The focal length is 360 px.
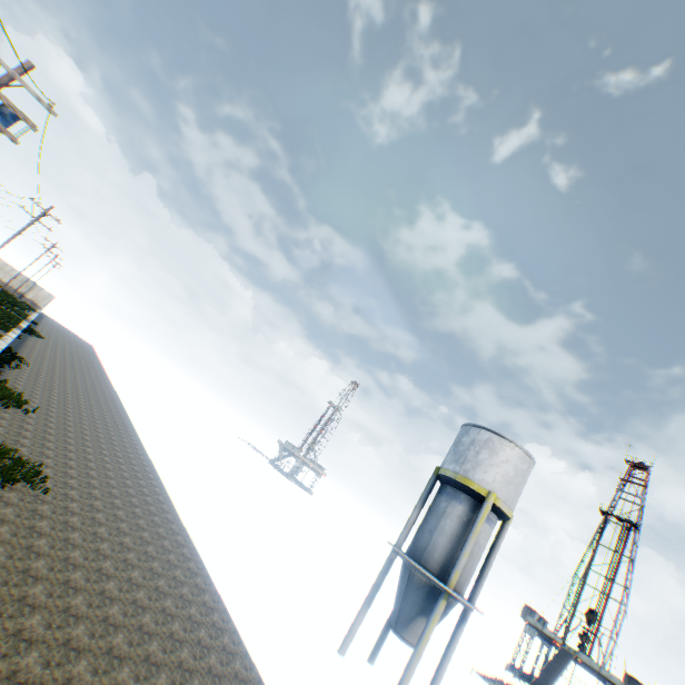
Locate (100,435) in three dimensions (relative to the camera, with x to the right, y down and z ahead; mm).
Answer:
(-15078, 5823, 22395)

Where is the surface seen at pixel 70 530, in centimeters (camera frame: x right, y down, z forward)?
(-857, 597, 1132)

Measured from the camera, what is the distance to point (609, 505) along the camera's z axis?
54.3m

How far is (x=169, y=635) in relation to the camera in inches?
392

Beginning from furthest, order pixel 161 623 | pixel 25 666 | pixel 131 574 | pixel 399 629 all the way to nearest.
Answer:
1. pixel 399 629
2. pixel 131 574
3. pixel 161 623
4. pixel 25 666

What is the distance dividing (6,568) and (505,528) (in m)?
19.5

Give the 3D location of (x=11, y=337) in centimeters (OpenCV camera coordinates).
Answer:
(-952, -14, 1035)

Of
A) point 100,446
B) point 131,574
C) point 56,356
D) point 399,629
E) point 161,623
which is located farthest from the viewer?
point 56,356

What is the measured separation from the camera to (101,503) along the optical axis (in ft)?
47.1

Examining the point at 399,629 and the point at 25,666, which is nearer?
the point at 25,666

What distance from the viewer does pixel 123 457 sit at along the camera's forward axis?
21470mm

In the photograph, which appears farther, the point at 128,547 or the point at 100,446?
the point at 100,446

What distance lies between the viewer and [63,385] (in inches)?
1094

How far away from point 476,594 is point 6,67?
85.4ft

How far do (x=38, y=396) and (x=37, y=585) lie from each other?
16870mm

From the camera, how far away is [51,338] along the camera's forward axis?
149ft

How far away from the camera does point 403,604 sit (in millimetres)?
16687

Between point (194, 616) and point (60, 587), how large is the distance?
14.4 ft

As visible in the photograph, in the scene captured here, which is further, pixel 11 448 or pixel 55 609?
pixel 11 448

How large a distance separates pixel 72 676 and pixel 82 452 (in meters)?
13.4

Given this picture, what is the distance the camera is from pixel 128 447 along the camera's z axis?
24013 mm

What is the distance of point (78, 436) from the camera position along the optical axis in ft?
64.2

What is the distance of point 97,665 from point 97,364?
54303 mm
